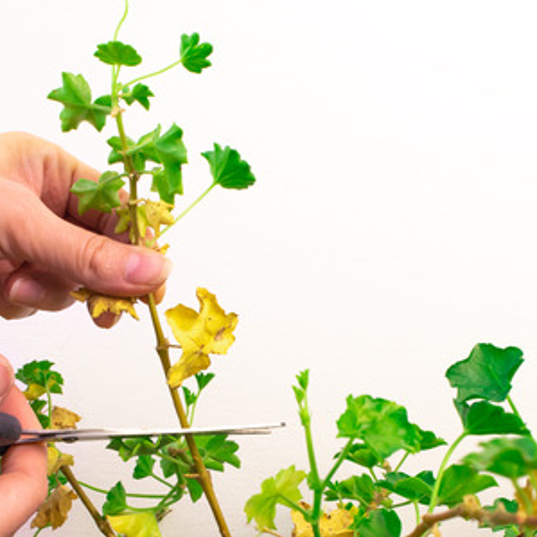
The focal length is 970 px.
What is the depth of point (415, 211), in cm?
53.3
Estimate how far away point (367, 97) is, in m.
0.52
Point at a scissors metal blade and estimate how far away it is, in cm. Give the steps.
Pixel: (139, 433)
Edges: (17, 440), (282, 426)
Apparent size = √((282 - 17)² + (440 - 426)²) = 265 px
Actual size ≈ 11.5 cm
Depth = focal length × actual size / apparent size = 970 × 11.5 / 265 = 42.1 cm
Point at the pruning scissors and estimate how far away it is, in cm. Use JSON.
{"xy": [8, 430], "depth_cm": 39.8}
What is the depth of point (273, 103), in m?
0.52
